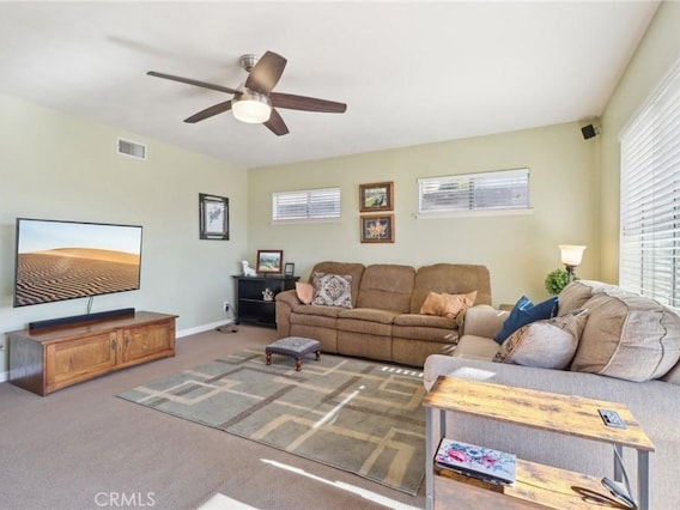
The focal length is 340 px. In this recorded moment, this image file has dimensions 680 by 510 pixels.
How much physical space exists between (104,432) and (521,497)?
240 centimetres

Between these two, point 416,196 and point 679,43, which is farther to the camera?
point 416,196

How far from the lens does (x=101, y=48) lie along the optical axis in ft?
7.44

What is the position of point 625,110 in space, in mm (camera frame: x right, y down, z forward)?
(2256, -1145, 2815)

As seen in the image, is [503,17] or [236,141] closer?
[503,17]

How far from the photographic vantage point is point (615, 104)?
10.1ft

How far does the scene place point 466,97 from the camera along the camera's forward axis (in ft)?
10.5

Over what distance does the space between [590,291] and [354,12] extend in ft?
7.45

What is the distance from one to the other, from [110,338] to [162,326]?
55 centimetres

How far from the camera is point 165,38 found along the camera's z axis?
2183 millimetres

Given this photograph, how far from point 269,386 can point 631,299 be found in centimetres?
256

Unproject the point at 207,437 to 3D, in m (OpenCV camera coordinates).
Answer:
(-0.86, 1.18, 2.16)

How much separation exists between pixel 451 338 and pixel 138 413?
2808 millimetres

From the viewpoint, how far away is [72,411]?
7.98ft

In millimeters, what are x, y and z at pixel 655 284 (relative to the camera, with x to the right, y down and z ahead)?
(1998, 186, 2266)

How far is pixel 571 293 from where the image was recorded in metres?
2.48

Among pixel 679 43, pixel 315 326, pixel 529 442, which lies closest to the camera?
pixel 529 442

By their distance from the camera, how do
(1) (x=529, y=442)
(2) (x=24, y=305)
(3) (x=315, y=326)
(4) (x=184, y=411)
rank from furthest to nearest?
1. (3) (x=315, y=326)
2. (2) (x=24, y=305)
3. (4) (x=184, y=411)
4. (1) (x=529, y=442)

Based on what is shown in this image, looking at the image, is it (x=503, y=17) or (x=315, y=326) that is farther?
(x=315, y=326)

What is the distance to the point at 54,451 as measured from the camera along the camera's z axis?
6.36 ft

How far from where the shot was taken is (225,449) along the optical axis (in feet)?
6.70

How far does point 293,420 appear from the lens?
2.39 m

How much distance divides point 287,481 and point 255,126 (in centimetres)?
340
